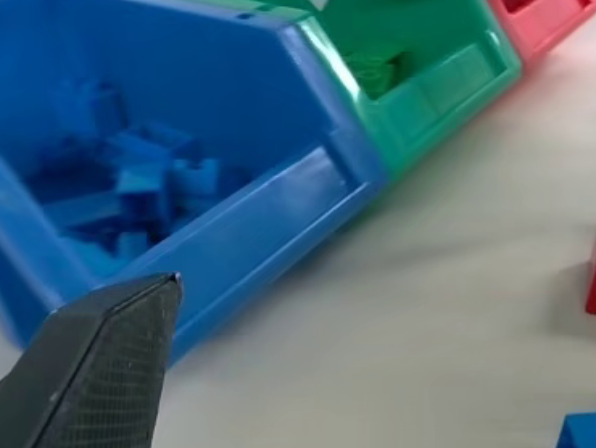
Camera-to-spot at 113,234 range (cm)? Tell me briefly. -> Roughly 23.2 cm from the viewpoint.
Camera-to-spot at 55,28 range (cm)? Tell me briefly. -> Roughly 27.3 cm from the viewpoint.
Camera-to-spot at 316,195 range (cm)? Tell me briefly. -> Roughly 20.8 cm from the viewpoint.
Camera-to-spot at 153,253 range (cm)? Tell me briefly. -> Roughly 17.5 cm from the viewpoint.
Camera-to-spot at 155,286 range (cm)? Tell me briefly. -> Roughly 9.4 cm from the viewpoint.
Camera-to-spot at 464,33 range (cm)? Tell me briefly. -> Roughly 30.3 cm from the viewpoint.
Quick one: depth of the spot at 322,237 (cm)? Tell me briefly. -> Depth: 20.6 cm.
